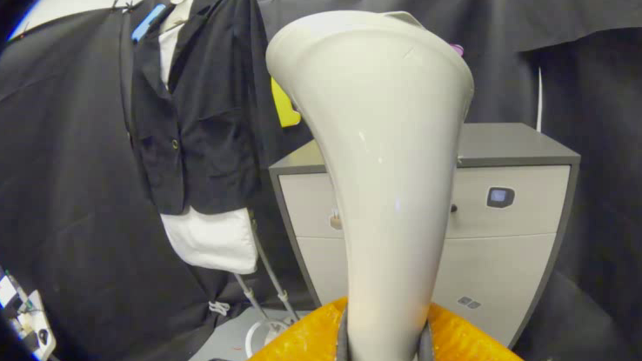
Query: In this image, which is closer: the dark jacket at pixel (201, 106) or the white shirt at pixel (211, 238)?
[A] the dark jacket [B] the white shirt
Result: [A]
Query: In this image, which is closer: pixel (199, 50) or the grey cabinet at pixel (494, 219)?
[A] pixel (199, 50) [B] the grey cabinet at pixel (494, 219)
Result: [B]
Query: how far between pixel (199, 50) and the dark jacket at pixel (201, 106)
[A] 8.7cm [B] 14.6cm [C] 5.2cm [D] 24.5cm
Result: [B]
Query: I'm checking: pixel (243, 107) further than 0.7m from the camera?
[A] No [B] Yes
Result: [A]
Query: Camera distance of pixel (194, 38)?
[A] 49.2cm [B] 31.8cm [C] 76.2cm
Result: [A]
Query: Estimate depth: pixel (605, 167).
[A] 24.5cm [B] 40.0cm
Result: [B]
